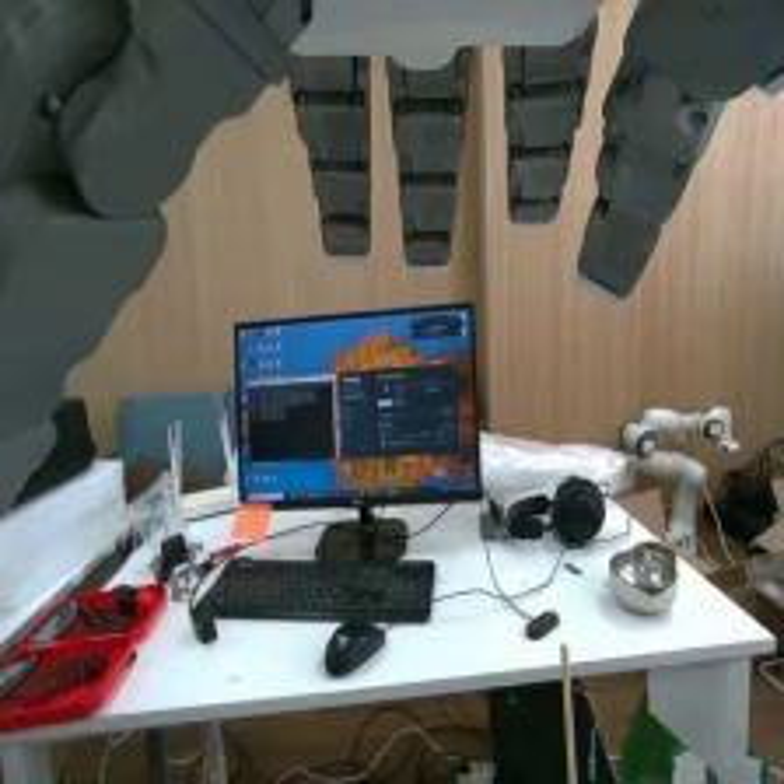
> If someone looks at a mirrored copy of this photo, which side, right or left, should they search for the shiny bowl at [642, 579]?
Left
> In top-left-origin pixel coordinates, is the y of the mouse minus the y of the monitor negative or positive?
Positive
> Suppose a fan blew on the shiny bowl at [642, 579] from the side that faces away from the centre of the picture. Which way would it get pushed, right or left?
Left
